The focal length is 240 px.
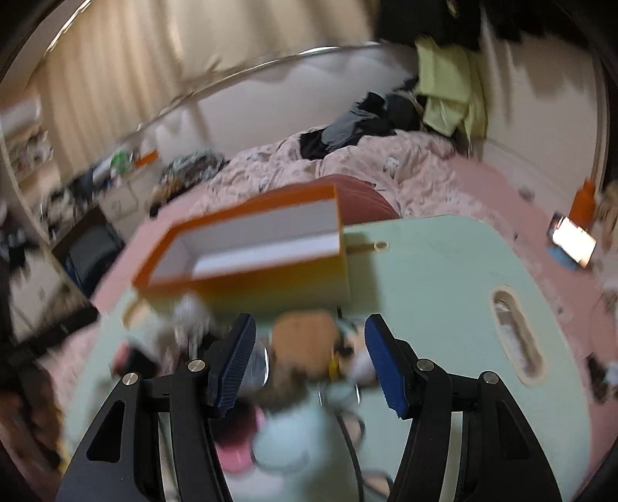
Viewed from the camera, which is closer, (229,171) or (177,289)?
(177,289)

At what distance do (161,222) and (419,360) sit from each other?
1306 mm

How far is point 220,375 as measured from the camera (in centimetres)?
6.8

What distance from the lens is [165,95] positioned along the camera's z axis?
1.006 meters

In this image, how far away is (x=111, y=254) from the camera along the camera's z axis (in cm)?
133.2

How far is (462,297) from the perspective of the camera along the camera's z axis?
183 millimetres

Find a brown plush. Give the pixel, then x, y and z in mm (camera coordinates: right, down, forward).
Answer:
[305, 334], at (-1, 54, 166)

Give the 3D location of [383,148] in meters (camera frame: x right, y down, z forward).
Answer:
(0.242, -0.350, 0.666)

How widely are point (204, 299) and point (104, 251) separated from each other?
5.805 ft

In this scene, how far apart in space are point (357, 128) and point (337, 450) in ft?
3.573

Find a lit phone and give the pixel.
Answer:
(574,241)

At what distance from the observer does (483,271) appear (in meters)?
0.195

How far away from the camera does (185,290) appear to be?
20.6 centimetres

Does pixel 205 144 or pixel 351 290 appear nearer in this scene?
pixel 351 290

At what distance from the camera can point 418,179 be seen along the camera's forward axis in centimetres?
62.6

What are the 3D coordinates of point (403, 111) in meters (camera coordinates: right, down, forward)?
(0.469, -0.720, 0.921)

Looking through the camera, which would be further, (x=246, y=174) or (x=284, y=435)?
(x=246, y=174)

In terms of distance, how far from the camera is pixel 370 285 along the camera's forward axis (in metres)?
0.227

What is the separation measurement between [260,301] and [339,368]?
0.308 feet
